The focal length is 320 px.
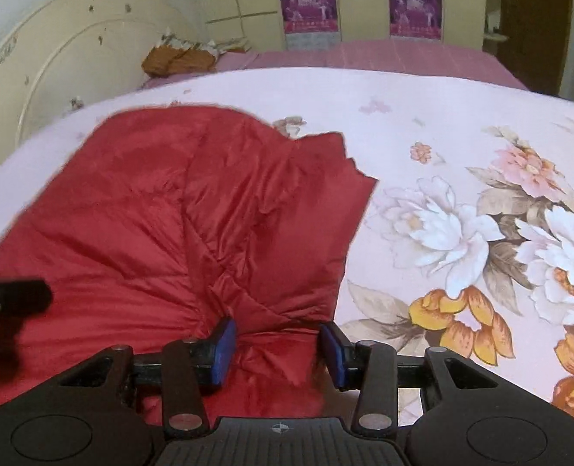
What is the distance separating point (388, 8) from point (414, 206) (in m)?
2.240

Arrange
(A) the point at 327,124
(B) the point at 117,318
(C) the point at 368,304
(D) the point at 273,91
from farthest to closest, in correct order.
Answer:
1. (D) the point at 273,91
2. (A) the point at 327,124
3. (C) the point at 368,304
4. (B) the point at 117,318

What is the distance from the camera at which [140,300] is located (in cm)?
12.6

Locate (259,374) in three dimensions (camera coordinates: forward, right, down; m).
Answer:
(0.116, -0.010, 0.055)

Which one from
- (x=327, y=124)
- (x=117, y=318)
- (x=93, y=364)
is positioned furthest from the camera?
(x=327, y=124)

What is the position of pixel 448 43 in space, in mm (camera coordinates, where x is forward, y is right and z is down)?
(1826, 1166, -1384)

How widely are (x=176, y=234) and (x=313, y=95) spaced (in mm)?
335

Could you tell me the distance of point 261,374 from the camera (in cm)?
11.7

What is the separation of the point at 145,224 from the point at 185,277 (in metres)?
0.030

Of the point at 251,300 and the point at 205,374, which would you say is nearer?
the point at 205,374

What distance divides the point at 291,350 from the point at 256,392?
0.023 meters

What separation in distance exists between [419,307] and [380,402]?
126mm

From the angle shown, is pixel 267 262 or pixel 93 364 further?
pixel 267 262

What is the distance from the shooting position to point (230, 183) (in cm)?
14.3

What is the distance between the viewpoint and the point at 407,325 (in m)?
0.167

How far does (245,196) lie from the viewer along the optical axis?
141 millimetres

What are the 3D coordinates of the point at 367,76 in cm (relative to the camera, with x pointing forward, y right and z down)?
(44.7, 12.5, -24.3)

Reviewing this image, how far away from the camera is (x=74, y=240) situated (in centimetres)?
12.9

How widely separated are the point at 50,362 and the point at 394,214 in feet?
0.776

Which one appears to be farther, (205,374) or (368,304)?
(368,304)

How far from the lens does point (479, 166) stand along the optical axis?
26.9 cm

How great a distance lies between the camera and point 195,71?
1.434 meters

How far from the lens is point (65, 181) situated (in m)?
0.163
